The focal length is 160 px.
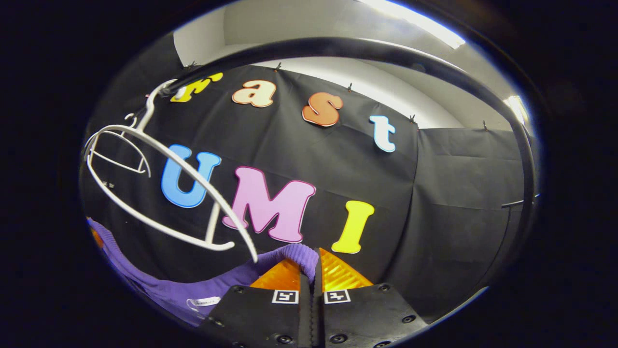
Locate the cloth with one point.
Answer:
[169,290]

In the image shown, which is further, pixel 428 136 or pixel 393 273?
pixel 428 136

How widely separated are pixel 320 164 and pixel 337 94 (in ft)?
1.687

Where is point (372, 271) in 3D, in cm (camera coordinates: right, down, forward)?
(31.4, 53.2, 58.7)

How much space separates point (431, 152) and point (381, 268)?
35.07 inches

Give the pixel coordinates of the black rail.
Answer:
(386, 53)

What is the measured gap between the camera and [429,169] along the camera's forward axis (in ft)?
2.559

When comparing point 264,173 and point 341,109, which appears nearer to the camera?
point 264,173

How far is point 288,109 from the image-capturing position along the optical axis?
0.667 meters

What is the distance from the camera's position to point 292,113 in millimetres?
667

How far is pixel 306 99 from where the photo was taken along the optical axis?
707 mm

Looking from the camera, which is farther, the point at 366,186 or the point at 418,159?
the point at 418,159

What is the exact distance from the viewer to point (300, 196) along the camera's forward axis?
1.868 ft

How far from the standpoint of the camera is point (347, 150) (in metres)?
0.688

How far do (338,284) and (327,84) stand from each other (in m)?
1.006

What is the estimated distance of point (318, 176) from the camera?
0.622m

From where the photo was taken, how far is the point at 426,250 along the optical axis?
605mm

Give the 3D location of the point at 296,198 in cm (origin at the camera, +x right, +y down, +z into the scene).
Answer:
(-5.1, 8.8, 56.2)

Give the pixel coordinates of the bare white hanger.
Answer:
(159,203)

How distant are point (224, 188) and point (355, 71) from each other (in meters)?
1.857
